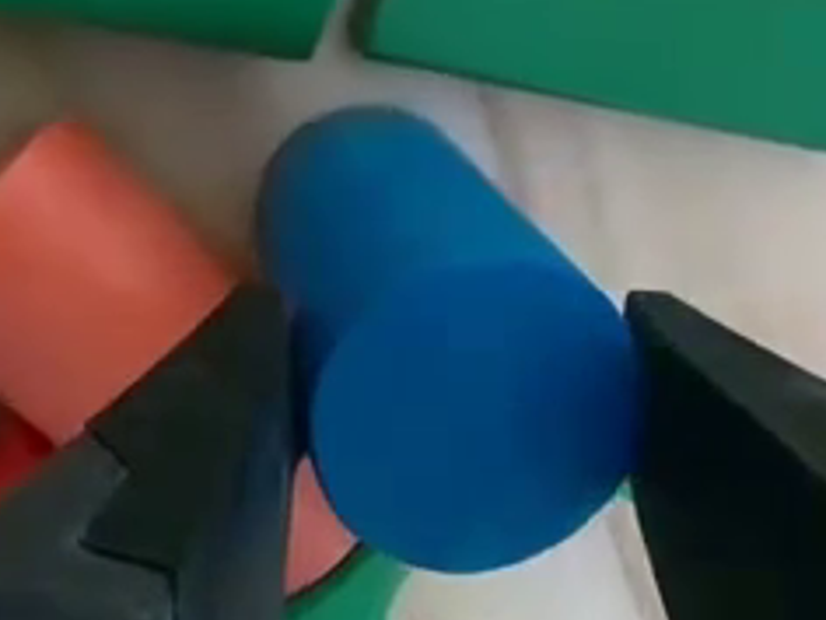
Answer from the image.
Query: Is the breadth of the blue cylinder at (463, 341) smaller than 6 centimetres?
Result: Yes
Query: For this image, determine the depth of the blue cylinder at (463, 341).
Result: Looks like 3.7 inches.
